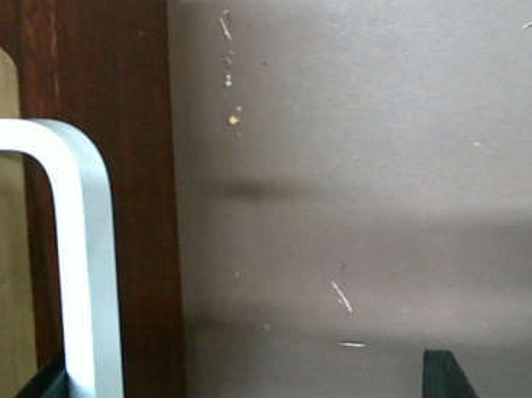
(1) how far to strafe and how far to raise or lower to aim at the white handle located at <65, 152>
Solution: Jog 4.3 centimeters to the left and 6.5 centimeters up.
